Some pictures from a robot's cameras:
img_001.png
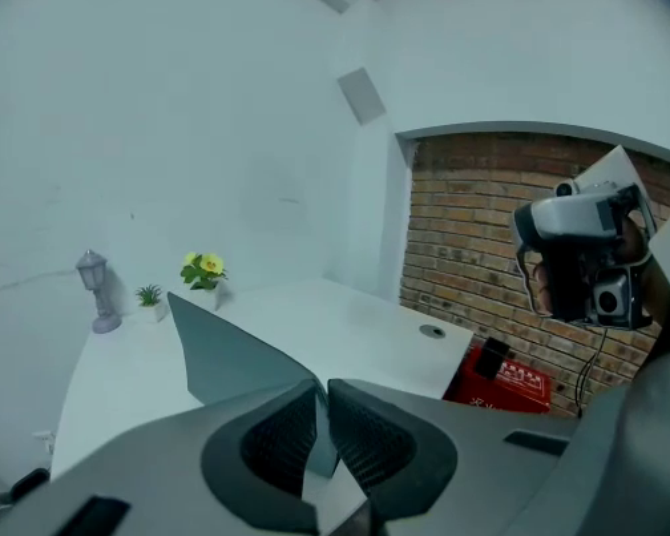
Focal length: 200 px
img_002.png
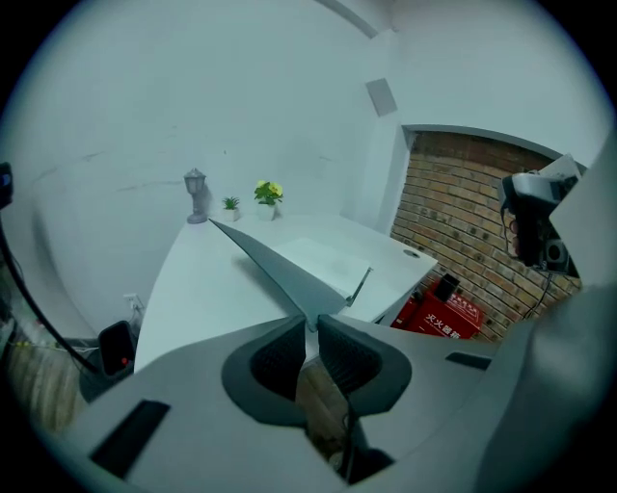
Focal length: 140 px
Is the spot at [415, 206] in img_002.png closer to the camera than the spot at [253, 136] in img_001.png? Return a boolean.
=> False
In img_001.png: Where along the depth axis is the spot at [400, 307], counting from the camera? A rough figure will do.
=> Around 589 millimeters
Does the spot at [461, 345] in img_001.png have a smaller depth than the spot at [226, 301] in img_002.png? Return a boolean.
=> False
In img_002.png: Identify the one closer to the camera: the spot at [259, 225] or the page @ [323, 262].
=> The page @ [323, 262]
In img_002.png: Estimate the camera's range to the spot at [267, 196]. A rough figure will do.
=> Around 507 millimeters
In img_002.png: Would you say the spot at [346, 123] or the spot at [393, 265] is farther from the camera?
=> The spot at [346, 123]
